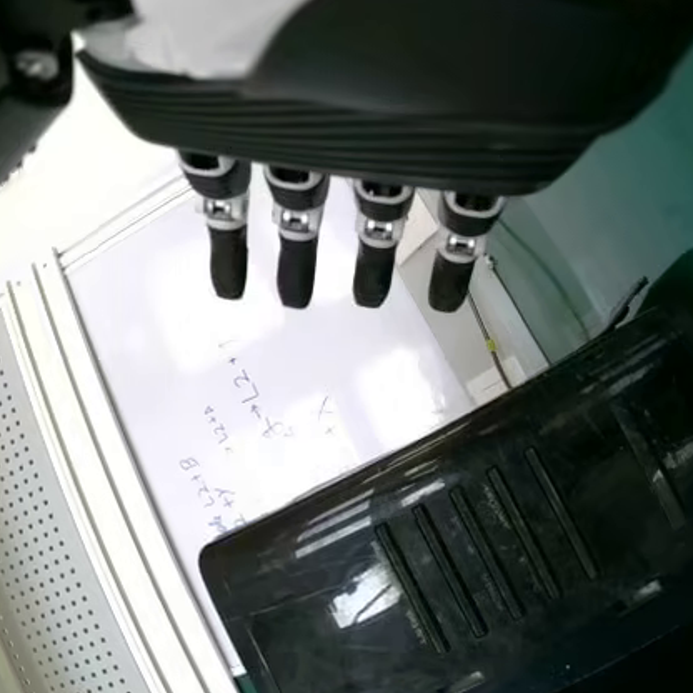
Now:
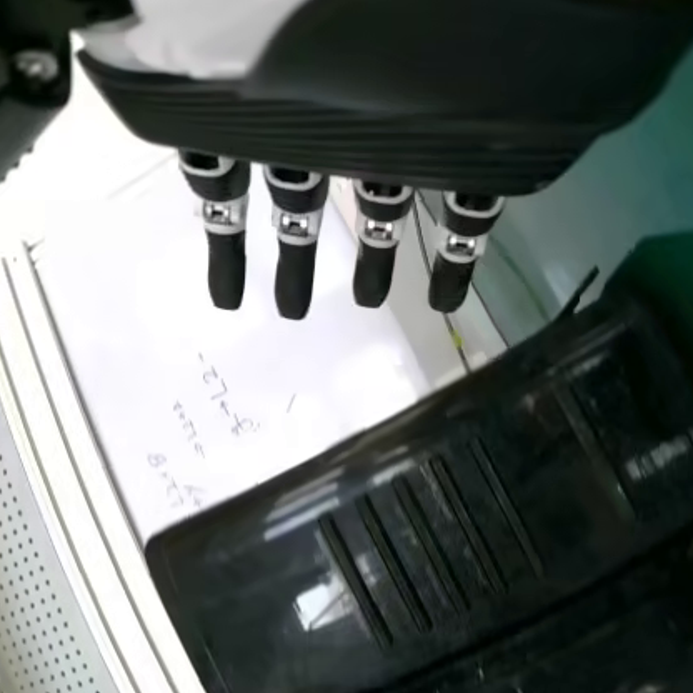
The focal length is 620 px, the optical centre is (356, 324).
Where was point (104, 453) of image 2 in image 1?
[135, 457]
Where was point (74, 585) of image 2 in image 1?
[104, 586]
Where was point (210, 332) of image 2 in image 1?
[242, 336]
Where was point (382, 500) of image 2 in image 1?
[438, 509]
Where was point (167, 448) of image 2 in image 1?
[198, 452]
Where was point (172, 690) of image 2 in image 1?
[203, 692]
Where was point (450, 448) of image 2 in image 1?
[505, 457]
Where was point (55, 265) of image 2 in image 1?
[85, 272]
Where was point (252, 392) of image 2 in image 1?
[284, 395]
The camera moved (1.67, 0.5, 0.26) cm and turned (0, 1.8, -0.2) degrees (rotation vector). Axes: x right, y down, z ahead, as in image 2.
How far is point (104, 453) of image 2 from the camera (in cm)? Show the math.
Same point in image 1: (135, 457)
Lens distortion: too large to triangulate
Estimated depth: about 81.3 cm
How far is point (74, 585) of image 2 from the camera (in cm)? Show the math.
Same point in image 1: (104, 586)
Lens distortion: too large to triangulate
Estimated depth: about 78.7 cm
